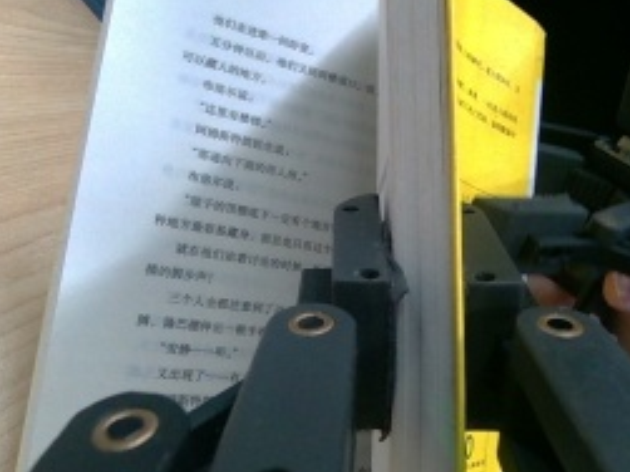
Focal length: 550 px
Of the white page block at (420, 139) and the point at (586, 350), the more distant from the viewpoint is the white page block at (420, 139).
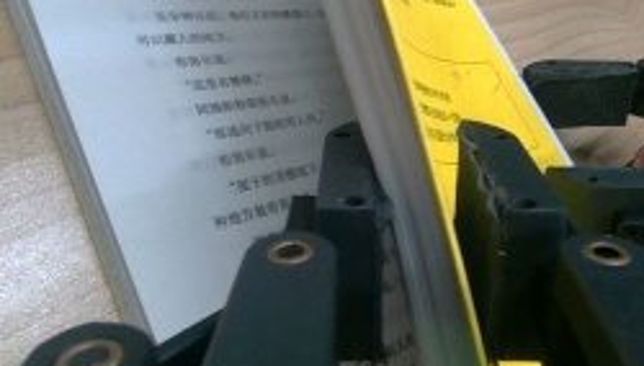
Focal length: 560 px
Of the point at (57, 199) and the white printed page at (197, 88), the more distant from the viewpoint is the white printed page at (197, 88).
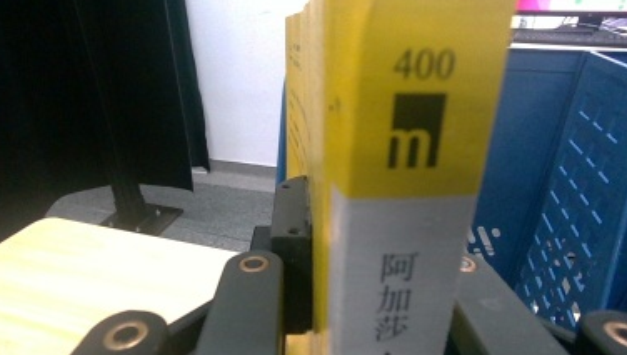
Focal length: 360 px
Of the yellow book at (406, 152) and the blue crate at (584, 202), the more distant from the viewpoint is the blue crate.
